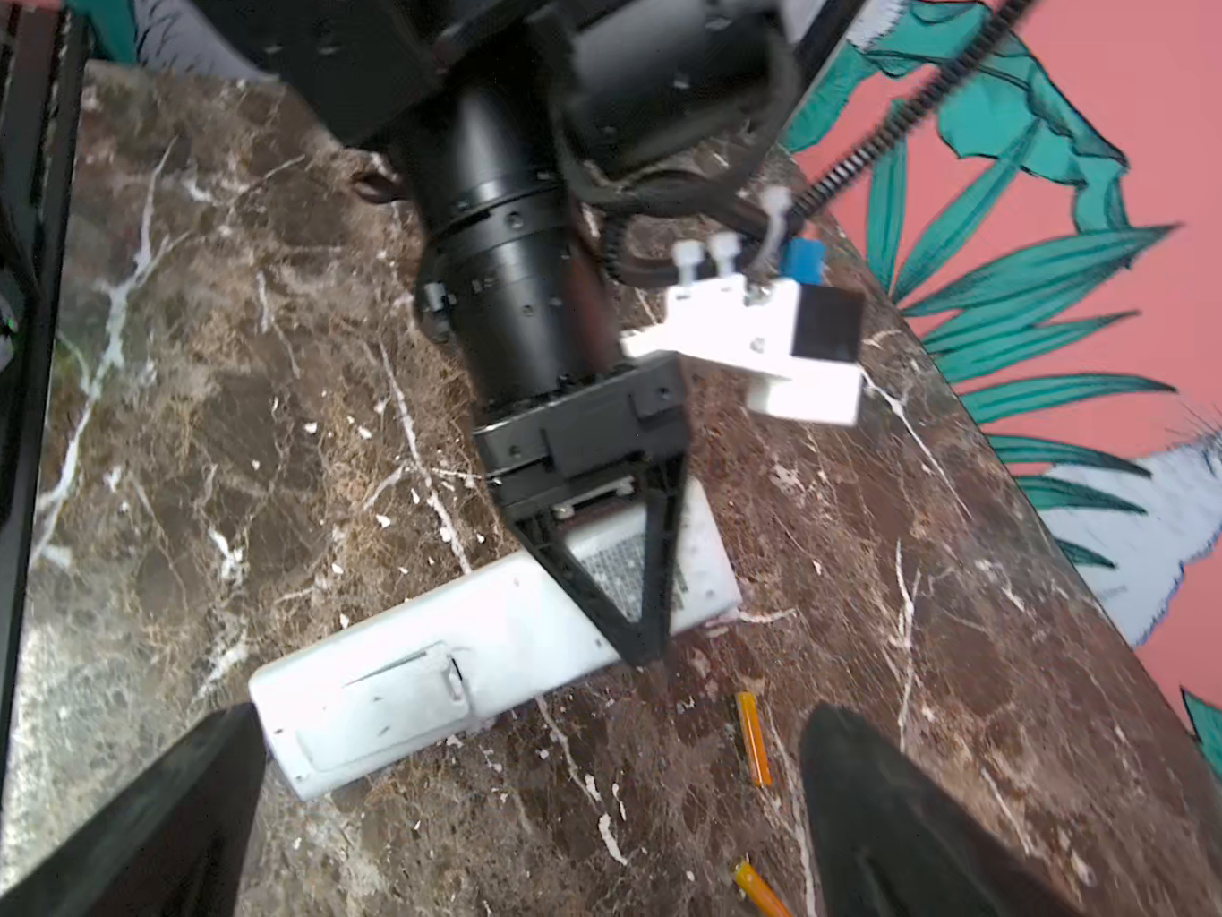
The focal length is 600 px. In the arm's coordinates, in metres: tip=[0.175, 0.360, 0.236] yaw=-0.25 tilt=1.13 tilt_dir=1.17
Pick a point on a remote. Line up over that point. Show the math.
Remote: pixel (535, 631)
Spot straight below the gripper: (370, 831)
Gap right in the image ~ 0.040 m
Gap up in the image ~ 0.051 m
Image right, in the arm's axes = (cos(yaw), sin(yaw)) = (cos(-0.25), sin(-0.25)) = (0.969, -0.247)
Image up, in the arm's axes = (-sin(yaw), cos(yaw)) = (0.247, 0.969)
Move = gap right * image right + gap up * image up = 0.040 * (0.969, -0.247) + 0.051 * (0.247, 0.969) = (0.051, 0.040) m
New position = tip + move = (0.175, 0.360) + (0.051, 0.040) = (0.226, 0.400) m
Distance to move = sqrt(0.051**2 + 0.040**2) = 0.065 m
Already lined up (within 0.02 m)? 0.065 >= 0.02, so no
